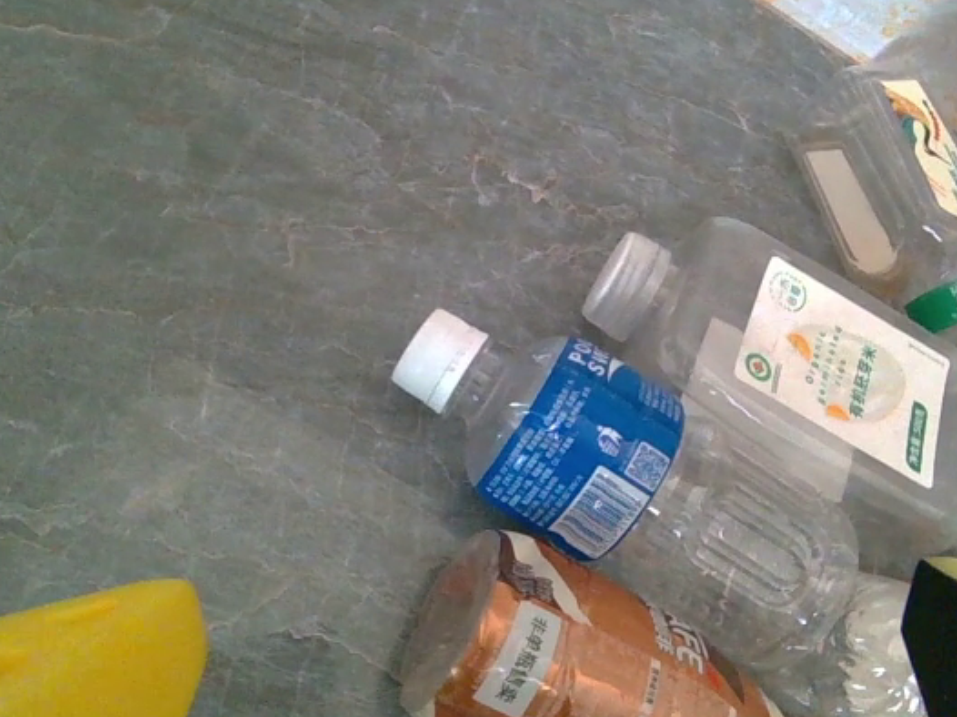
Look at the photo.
How wide does the blue-labelled bottle at x=584, y=450 measure? Answer in mm. Answer in JSON.
=> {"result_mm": 60}
What's the span of the white label at x=832, y=361 along its longest direction? Answer in mm. Answer in JSON.
=> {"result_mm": 85}
How long is the blue-labelled bottle at x=584, y=450 from one end to the other? Answer in mm. Answer in JSON.
=> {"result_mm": 160}
Which of the blue-labelled bottle at x=584, y=450 and the white label at x=832, y=361 is at the greater distance from the camera? Answer in JSON.
=> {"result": "white label"}
